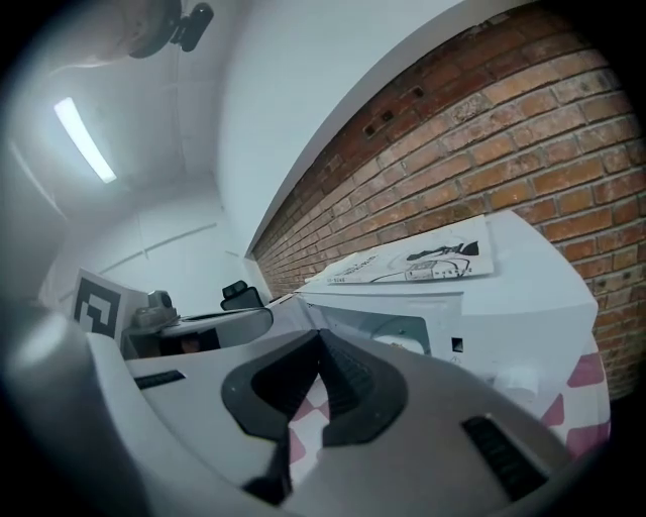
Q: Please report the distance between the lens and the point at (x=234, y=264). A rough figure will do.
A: Close to 227 centimeters.
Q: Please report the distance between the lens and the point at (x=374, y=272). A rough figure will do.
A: Close to 20 centimeters.
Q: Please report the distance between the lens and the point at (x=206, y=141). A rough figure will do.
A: Close to 160 centimeters.
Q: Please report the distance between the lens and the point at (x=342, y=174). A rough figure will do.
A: Close to 56 centimeters.
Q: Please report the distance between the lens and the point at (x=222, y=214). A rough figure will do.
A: Close to 228 centimeters.
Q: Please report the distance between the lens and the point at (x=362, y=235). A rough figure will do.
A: Close to 61 centimeters.
